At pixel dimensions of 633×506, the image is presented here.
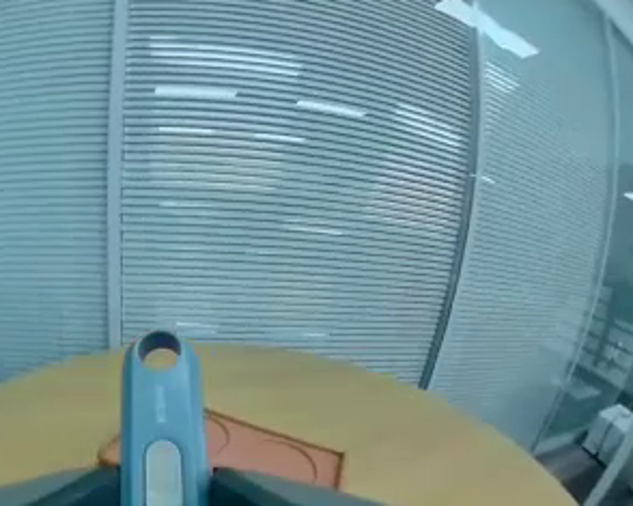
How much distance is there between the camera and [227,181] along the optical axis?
843 mm

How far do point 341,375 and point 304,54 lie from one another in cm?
83.0

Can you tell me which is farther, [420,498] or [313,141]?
[313,141]

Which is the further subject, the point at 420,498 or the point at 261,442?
the point at 420,498

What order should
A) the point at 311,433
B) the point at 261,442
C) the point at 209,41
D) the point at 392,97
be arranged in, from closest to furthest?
1. the point at 261,442
2. the point at 311,433
3. the point at 209,41
4. the point at 392,97

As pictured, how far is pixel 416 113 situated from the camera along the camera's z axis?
3.431 ft

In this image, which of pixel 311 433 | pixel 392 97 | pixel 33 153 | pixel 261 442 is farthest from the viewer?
pixel 392 97

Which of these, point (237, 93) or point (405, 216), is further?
point (405, 216)

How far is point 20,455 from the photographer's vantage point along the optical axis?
24.2cm

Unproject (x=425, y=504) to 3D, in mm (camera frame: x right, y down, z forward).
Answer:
(175, 319, 386)

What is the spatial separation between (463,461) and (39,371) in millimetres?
795

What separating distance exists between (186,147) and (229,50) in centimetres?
28.7

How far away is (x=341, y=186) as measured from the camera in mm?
976

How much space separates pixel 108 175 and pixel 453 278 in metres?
1.122

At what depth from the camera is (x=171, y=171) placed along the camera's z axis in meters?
0.779

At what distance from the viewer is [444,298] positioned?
1198 millimetres

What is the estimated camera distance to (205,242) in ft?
2.752

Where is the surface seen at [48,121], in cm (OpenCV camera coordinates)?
(-63.7, -38.1, 63.4)

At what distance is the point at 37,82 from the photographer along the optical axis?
0.609 m

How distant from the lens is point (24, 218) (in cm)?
63.0

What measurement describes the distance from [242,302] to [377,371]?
0.559 m

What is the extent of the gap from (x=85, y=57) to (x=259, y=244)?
0.687 meters

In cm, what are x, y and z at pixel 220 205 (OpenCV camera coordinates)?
(-24.2, -13.0, 84.3)
